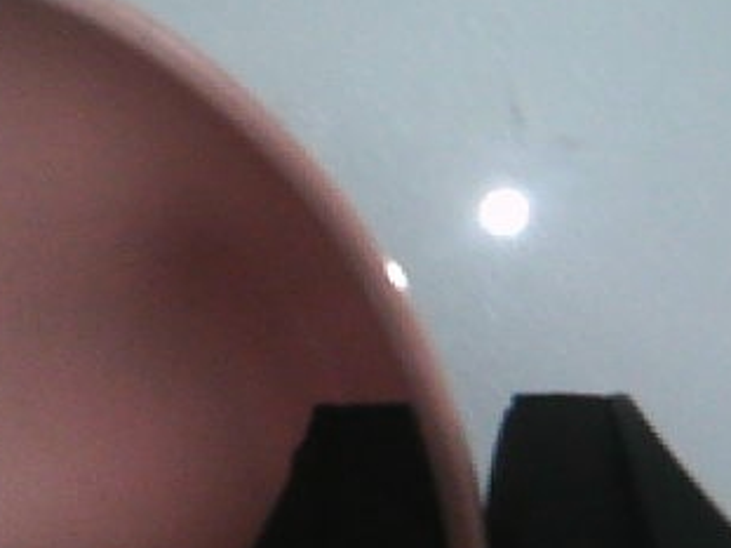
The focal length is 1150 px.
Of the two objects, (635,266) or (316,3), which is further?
(316,3)

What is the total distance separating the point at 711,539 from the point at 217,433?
82 millimetres

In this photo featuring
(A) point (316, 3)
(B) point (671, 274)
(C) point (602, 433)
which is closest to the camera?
(C) point (602, 433)

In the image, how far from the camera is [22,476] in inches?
6.38

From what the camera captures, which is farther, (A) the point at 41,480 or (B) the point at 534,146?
(B) the point at 534,146

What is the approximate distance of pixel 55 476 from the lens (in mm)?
161

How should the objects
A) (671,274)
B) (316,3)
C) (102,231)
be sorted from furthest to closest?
(316,3) > (671,274) > (102,231)

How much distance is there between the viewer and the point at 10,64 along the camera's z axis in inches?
5.43

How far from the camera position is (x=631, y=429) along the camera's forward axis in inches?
4.08

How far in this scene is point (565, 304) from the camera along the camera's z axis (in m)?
0.321

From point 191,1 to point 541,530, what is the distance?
12.81 inches

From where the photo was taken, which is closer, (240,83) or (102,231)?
(102,231)

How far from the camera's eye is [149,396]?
159 millimetres

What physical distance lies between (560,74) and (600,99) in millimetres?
16

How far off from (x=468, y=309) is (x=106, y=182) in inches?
7.29

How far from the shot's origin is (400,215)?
0.341 meters

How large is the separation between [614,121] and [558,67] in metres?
0.027

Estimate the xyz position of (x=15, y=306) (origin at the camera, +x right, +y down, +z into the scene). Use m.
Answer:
(-0.046, 0.004, 0.159)

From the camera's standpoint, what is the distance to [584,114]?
1.150 feet

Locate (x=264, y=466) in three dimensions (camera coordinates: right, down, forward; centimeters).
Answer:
(-1.3, 2.5, 15.4)

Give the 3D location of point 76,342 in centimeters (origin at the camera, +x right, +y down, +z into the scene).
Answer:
(-3.9, 0.9, 16.0)

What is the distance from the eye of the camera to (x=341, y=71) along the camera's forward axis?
36.9 centimetres
